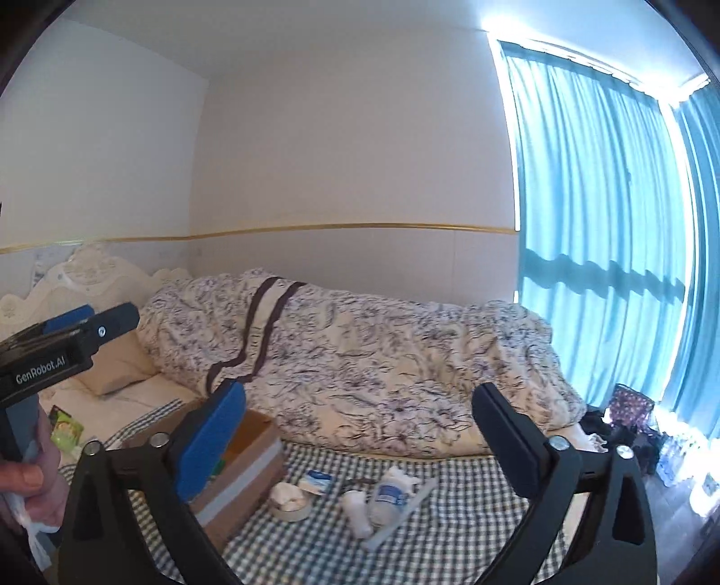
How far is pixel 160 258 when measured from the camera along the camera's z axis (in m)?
1.47

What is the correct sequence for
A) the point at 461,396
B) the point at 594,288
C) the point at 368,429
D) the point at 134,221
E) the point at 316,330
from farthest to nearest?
1. the point at 134,221
2. the point at 594,288
3. the point at 316,330
4. the point at 461,396
5. the point at 368,429

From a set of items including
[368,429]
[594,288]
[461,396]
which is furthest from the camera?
[594,288]

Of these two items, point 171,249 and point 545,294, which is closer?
point 545,294

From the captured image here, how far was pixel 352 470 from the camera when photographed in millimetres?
535

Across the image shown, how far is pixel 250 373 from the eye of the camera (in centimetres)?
85.1

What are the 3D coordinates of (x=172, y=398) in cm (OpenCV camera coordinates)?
(-63.7, 32.9, 74.8)

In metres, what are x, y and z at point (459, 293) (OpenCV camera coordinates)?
(0.490, -0.043, 1.303)

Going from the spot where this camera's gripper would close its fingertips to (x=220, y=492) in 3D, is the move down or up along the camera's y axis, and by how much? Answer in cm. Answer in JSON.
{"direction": "down", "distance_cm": 25.1}

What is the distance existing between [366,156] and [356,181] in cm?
15.2

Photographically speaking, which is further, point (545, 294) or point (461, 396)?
point (545, 294)

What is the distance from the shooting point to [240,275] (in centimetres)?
113.5

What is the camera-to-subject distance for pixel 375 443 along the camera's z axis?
0.58m

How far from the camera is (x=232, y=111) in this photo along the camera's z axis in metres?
1.47

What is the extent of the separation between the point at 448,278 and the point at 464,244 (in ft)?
0.61

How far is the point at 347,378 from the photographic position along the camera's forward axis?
78.2 centimetres

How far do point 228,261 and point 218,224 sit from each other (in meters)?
0.28

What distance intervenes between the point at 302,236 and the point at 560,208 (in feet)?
4.69

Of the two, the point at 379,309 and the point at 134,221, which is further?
the point at 134,221

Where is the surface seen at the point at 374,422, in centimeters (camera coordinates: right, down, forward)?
(3.6, 27.8, 60.3)

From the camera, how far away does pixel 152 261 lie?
4.624 ft

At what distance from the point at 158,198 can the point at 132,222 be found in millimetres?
270

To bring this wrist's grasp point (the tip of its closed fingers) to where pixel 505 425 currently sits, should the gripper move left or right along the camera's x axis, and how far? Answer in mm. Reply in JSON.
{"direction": "right", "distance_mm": 49}

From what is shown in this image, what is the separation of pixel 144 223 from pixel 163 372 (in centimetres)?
106.9

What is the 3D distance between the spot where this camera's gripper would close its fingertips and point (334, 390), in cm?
63.5

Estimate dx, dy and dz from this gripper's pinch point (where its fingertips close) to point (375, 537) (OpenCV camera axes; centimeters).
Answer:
(2.6, 36.6, 22.0)

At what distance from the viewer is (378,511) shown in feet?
1.19
